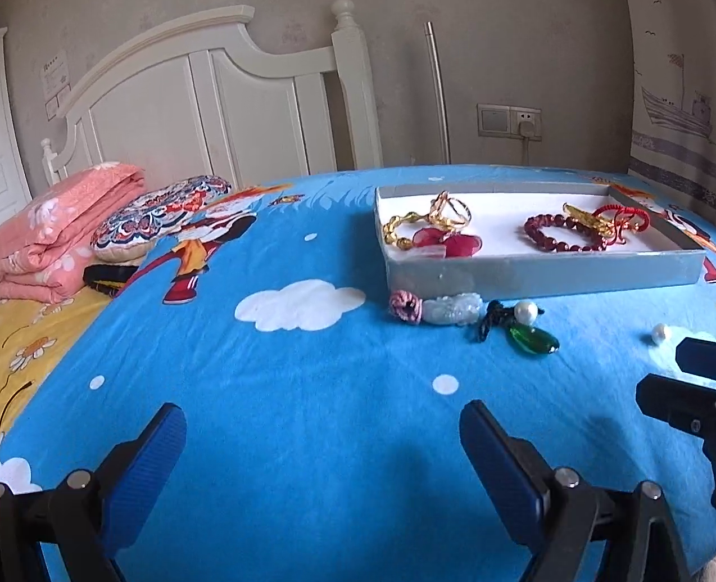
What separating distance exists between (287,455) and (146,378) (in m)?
0.110

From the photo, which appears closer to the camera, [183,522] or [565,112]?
[183,522]

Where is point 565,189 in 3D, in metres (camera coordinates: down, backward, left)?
(-0.114, -0.325, -0.233)

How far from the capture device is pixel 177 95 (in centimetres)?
84.2

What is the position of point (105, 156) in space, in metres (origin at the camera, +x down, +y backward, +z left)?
(-0.542, -1.003, 0.949)

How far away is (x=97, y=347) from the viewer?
20.6 centimetres

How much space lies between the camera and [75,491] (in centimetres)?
4.9

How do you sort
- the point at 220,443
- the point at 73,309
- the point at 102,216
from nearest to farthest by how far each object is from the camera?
the point at 220,443 < the point at 73,309 < the point at 102,216

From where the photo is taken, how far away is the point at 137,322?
9.09 inches

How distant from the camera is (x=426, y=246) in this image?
233 millimetres

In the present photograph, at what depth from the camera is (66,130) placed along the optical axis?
1.011 meters

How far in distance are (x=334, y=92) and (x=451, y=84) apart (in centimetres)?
29.6

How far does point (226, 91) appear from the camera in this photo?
0.818 m

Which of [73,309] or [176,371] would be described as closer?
[176,371]

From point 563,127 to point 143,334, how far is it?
0.978 m

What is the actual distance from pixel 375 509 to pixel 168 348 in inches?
6.49

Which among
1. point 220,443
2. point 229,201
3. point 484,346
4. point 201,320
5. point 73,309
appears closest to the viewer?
point 220,443

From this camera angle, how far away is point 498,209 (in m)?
0.326

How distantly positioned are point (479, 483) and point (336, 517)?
0.055m

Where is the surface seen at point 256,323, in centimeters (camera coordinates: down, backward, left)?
(2.0, -21.4, 6.4)

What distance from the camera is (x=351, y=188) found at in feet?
1.489

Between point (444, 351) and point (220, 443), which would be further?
point (444, 351)

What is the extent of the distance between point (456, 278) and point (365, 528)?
0.142 m
